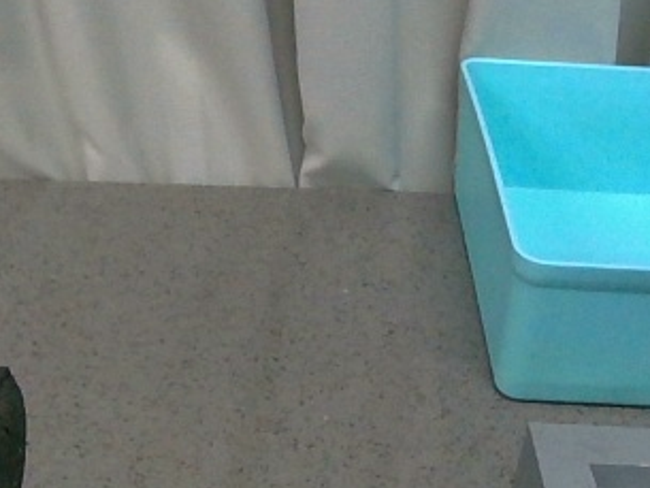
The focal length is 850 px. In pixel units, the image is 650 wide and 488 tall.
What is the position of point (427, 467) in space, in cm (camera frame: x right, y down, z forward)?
(5.1, 11.3, 43.3)

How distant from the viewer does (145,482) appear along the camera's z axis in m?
0.414

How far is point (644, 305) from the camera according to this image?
0.422m

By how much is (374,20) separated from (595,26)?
155mm

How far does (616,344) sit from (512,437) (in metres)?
0.073

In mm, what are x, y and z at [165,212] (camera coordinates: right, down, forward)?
(-116, -23, 614)

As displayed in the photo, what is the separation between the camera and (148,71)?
1.960ft

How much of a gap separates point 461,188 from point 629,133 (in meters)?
0.142

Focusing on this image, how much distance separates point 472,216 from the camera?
0.548 metres

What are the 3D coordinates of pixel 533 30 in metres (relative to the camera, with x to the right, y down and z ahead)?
(0.143, -0.146, 0.587)

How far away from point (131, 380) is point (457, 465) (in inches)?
7.14

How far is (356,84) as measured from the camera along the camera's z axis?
58.5 cm

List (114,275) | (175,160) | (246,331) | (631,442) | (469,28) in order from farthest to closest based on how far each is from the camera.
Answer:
1. (175,160)
2. (469,28)
3. (114,275)
4. (246,331)
5. (631,442)

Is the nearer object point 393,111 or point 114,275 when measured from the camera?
point 114,275

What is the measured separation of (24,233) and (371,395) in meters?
0.273

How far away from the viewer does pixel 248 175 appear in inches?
25.29

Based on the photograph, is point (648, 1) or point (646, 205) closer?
point (648, 1)

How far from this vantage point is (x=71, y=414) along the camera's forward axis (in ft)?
1.463

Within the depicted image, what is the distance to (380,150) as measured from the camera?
2.055 feet

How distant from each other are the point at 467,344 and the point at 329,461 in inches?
4.95

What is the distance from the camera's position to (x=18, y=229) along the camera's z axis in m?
0.585

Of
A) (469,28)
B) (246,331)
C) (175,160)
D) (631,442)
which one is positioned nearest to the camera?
(631,442)

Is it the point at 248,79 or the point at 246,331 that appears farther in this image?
the point at 248,79
